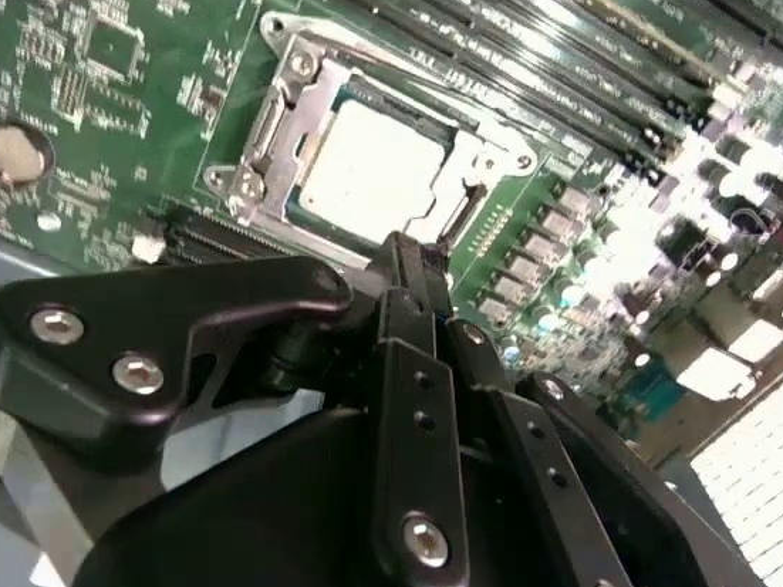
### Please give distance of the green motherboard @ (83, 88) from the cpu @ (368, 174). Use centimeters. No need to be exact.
10cm

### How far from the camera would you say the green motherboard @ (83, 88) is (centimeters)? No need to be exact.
19cm

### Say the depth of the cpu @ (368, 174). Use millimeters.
193mm

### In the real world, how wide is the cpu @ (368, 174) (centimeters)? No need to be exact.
4cm

